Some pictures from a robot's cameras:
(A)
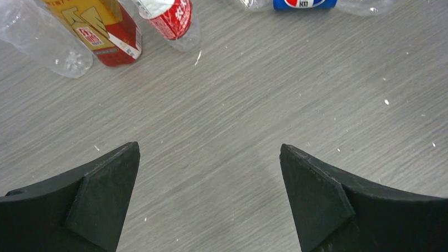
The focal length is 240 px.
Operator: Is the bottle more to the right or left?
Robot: left
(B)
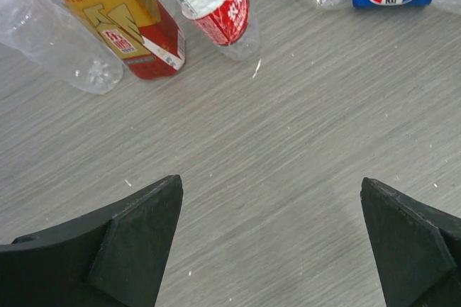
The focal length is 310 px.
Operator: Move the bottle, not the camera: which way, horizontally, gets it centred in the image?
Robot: right
